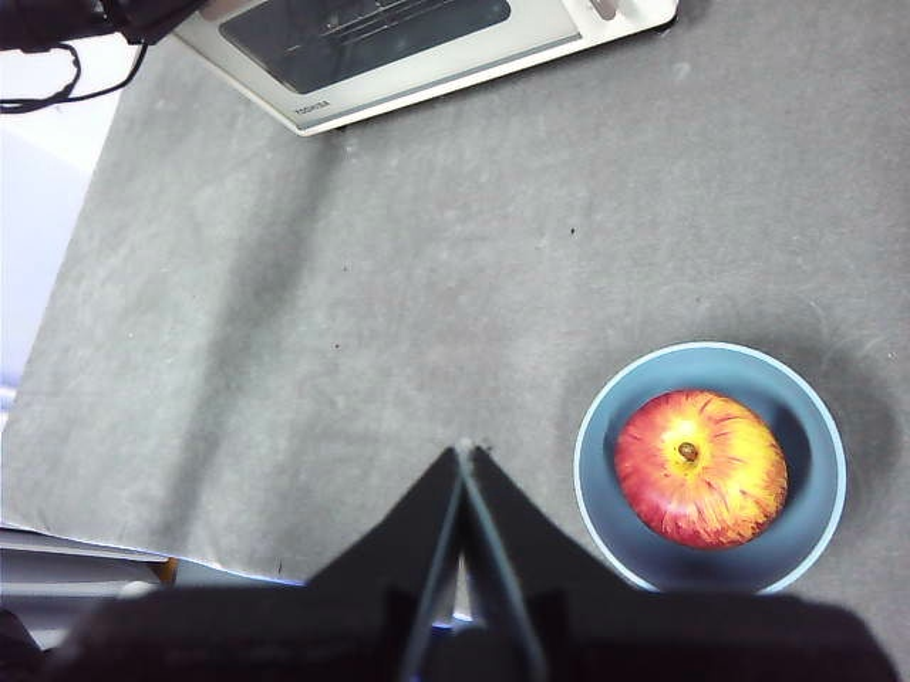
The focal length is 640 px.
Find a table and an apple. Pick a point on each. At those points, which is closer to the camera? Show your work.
Table: pixel (354, 311), depth: about 53.7 cm
Apple: pixel (700, 471), depth: about 28.6 cm
Compare the depths: 28.6 < 53.7
Answer: apple
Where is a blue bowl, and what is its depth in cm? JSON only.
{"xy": [818, 471], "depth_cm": 29.2}
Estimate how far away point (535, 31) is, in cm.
44.8
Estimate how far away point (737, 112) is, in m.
0.404
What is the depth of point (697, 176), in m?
0.406
